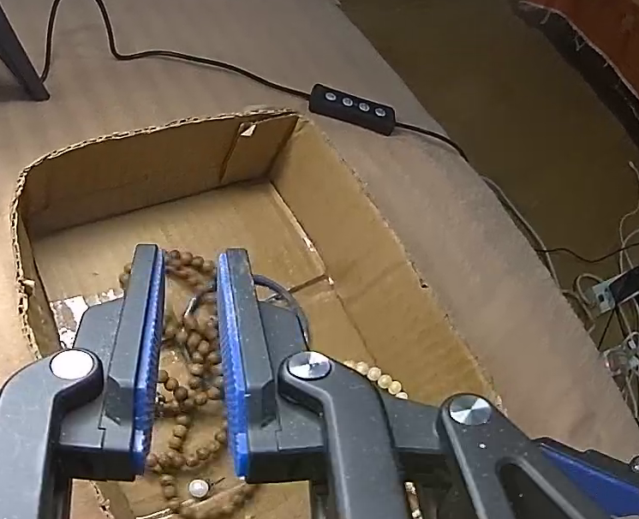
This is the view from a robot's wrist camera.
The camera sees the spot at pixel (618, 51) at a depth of 1.29 m.
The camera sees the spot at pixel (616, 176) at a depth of 1.21 m.
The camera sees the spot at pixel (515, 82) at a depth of 1.22 m.
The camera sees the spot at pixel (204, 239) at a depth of 0.29 m.
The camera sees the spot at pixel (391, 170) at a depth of 0.39 m.
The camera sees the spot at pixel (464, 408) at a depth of 0.08 m.
